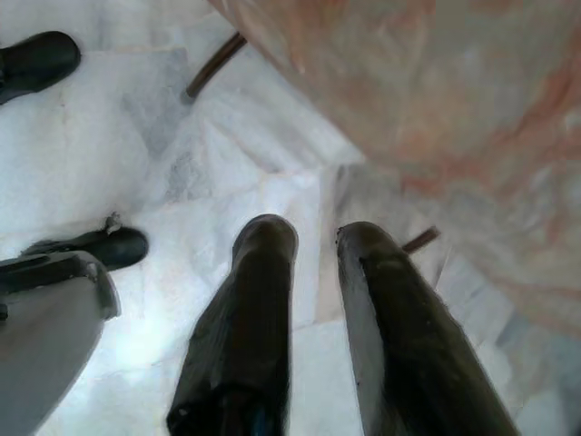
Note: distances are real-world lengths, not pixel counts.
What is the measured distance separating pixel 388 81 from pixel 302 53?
0.100m

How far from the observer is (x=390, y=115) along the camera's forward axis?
0.379 m

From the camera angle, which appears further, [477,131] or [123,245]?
[123,245]

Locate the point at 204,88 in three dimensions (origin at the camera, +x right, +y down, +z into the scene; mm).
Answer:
(-150, -228, 681)

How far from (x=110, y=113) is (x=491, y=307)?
3.247ft

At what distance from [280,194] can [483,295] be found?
0.610 m

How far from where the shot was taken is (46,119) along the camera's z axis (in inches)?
23.91

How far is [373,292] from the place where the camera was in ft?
0.223

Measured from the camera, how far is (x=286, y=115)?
0.736 metres

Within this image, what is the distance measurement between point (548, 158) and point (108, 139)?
2.069ft

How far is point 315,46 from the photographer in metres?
0.357

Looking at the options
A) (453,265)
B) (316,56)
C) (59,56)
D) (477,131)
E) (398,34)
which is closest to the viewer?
(398,34)

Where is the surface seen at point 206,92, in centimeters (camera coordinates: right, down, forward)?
(-14.7, -22.1, 68.1)

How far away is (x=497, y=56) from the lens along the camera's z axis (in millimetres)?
246

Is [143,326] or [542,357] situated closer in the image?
[143,326]

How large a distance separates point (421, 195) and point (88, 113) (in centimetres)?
55.7

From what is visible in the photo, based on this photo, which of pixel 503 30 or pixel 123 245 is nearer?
pixel 503 30

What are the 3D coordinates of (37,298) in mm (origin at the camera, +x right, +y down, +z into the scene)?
(-168, 60, 248)

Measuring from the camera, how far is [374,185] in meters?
0.813

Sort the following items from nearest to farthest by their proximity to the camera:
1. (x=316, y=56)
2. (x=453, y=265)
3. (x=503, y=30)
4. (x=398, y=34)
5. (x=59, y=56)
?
(x=503, y=30) → (x=398, y=34) → (x=316, y=56) → (x=59, y=56) → (x=453, y=265)

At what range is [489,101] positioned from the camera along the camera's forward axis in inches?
11.13

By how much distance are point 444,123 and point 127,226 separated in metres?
0.543

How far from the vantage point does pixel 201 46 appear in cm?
66.9
